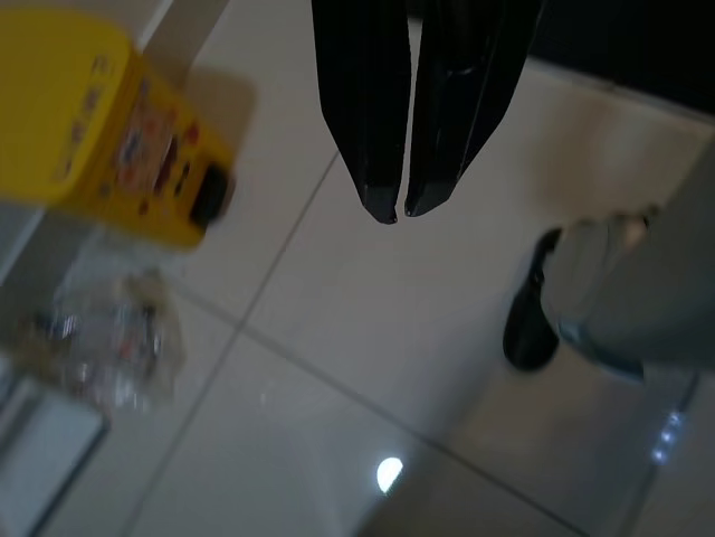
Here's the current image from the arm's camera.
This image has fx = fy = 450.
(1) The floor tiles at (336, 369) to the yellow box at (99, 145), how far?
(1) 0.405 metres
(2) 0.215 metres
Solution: (1) 0.405 metres
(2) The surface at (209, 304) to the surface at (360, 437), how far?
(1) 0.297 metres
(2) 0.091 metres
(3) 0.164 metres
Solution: (1) 0.297 metres
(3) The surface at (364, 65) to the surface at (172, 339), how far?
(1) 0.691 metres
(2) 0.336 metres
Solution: (1) 0.691 metres
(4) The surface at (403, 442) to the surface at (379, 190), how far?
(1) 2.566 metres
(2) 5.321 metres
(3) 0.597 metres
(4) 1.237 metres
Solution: (3) 0.597 metres
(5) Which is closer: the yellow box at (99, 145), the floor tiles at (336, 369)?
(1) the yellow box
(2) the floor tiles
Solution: (1) the yellow box
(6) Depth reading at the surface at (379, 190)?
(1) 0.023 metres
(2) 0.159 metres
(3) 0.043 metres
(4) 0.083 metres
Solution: (4) 0.083 metres
